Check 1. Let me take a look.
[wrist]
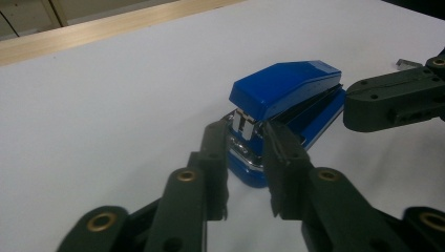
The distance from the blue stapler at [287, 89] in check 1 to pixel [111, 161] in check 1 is 12.1 cm.
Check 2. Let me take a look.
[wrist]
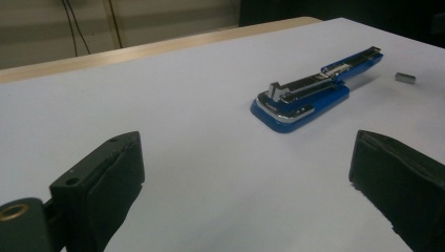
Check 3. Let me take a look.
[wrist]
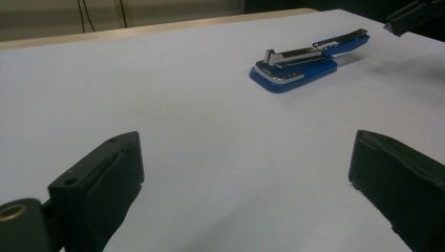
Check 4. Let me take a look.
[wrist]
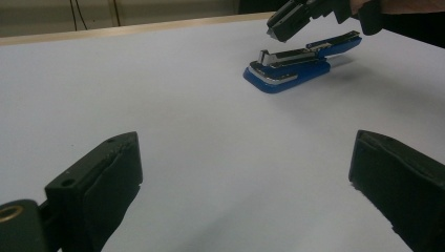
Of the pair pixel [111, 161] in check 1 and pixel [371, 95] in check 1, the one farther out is pixel [111, 161] in check 1.
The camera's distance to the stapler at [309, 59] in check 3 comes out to 29.9 cm.
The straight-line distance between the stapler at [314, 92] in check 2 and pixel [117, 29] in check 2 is 134.8 cm.
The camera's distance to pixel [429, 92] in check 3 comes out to 30.7 cm.
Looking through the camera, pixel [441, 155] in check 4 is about 22.5 cm away.
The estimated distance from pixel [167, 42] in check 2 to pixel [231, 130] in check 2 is 30.3 cm.
